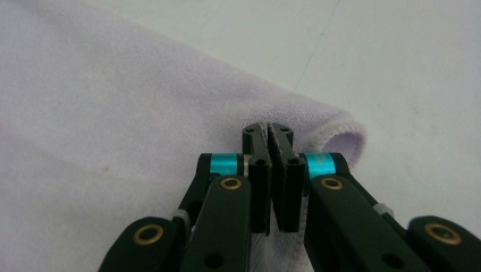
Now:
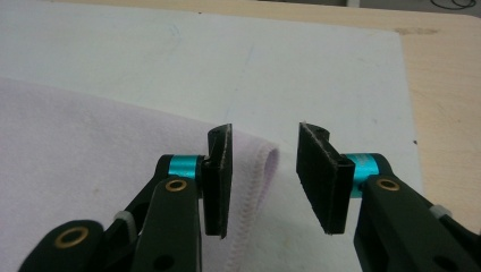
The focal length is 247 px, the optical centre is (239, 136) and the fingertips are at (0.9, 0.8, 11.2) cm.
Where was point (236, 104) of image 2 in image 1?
[321, 52]
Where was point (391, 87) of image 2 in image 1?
out of view
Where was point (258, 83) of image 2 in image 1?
[350, 31]
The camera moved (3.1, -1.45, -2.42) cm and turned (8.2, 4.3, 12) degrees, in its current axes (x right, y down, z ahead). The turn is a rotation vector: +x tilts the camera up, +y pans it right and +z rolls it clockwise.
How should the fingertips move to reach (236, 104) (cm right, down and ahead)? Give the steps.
Match in image 1: (321, 52)
Lens distortion: small
With the camera's turn undone = (321, 52) rotated by (-8.2, -4.3, -12) degrees = (284, 79)
Shift in x = 284 - 236 = 48 px
Pixels from centre = 284 - 239 = 45 px
Depth = (focal length · move right - pixels from centre · move ahead) / shift = (247 · 3.1 - 45 · (-2.42)) / 48 = (765.7 - (-108.9)) / 48 = 874.6 / 48 = 18.2 cm
Right of the camera = (x - centre x) · depth / focal length = (236 - 239) · 18.2 / 247 = -0.2 cm
Down from the camera = (y - centre y) · depth / focal length = (104 - 136) · 18.2 / 247 = -2.4 cm
Offset = (right, down, depth) - fingertips = (-0.2, -2.4, 18.2) - (0.9, 0.8, 11.2) = (-1.1, -3.2, 7.0) cm
Is that point where the fingertips would close? no
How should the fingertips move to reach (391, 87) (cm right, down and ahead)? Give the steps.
Match in image 1: out of view, so can't triangulate
Depth by eye ≈ 18.3 cm
Right of the camera ≈ 11.4 cm
Down from the camera ≈ -3.7 cm
Offset = (right, down, depth) - fingertips = (11.4, -3.7, 18.3) - (0.9, 0.8, 11.2) = (10.5, -4.5, 7.1) cm
Is that point where the fingertips would close? no
